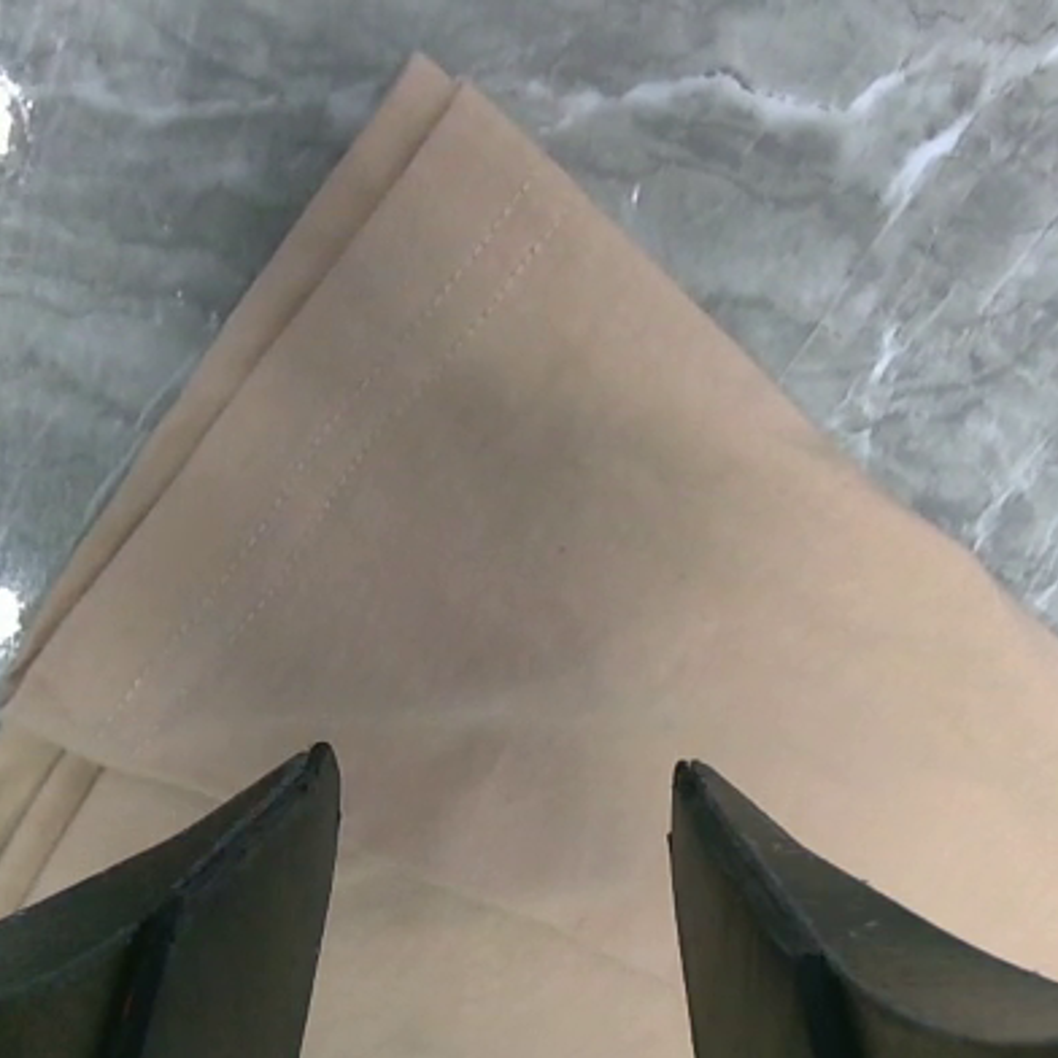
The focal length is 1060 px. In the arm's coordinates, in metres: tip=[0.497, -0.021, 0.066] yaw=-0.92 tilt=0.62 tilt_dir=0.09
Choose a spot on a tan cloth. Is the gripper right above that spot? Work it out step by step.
Tan cloth: pixel (473, 519)
Where the gripper would land: (417, 660)
Offset right in the image ~ 0.010 m
Offset up in the image ~ 0.026 m
Image right, in the arm's axes = (cos(yaw), sin(yaw)) = (cos(-0.92), sin(-0.92)) = (0.606, -0.796)
Image up, in the arm's axes = (-sin(yaw), cos(yaw)) = (0.796, 0.606)
Move = offset right * image right + offset up * image up = 0.010 * (0.606, -0.796) + 0.026 * (0.796, 0.606) = (0.027, 0.008) m
Target = tip + move = (0.497, -0.021) + (0.027, 0.008) = (0.524, -0.013) m
Distance to move = sqrt(0.027**2 + 0.008**2) = 0.028 m
Lined up (within 0.02 m)? 0.028 >= 0.02, so no
